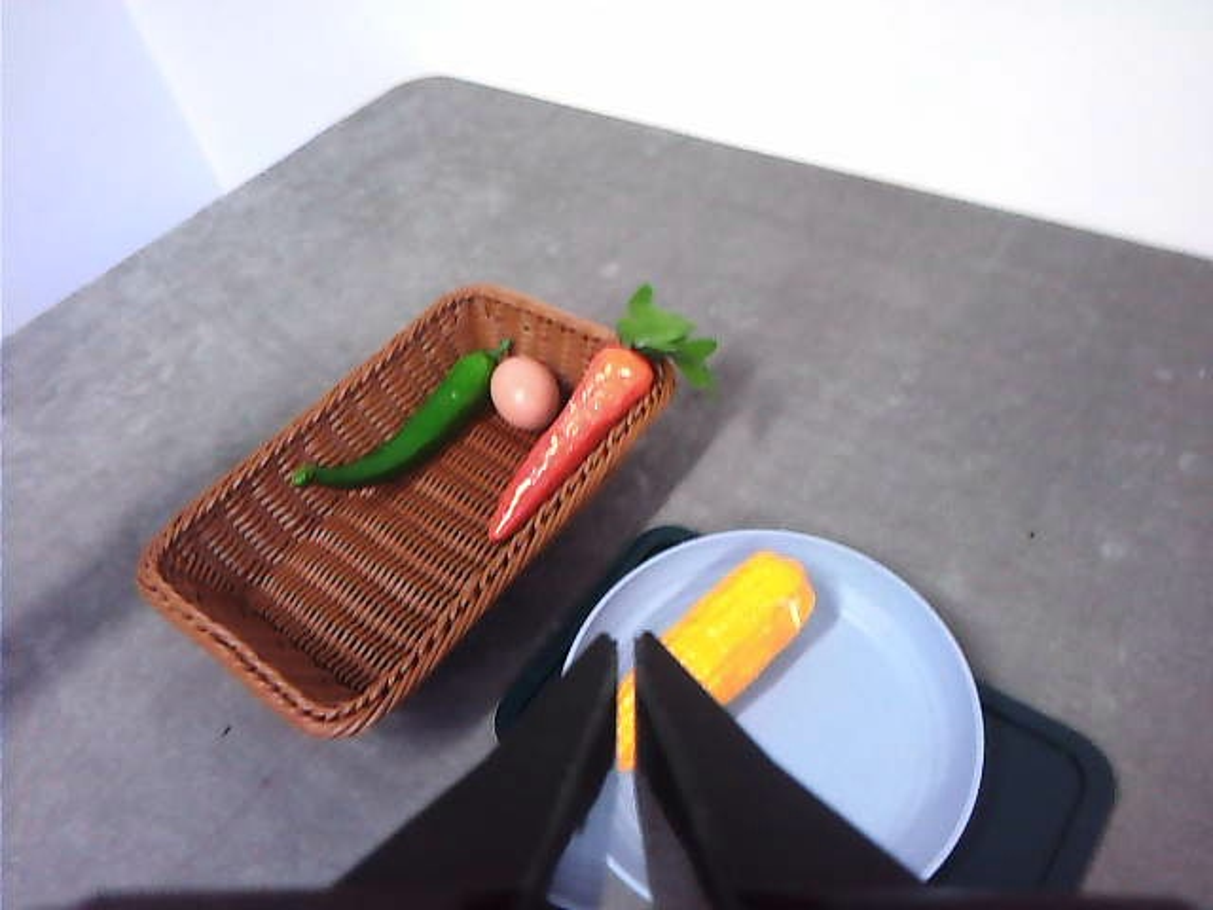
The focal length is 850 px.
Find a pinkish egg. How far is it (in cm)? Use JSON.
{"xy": [525, 391], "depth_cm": 54.8}
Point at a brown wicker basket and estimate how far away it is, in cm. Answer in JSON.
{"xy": [285, 588], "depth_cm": 51.6}
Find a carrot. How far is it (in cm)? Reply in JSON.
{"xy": [575, 433], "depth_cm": 50.1}
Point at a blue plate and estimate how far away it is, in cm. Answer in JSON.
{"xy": [853, 721], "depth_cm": 42.2}
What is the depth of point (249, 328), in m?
0.716
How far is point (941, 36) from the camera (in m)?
0.627
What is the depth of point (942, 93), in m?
0.655
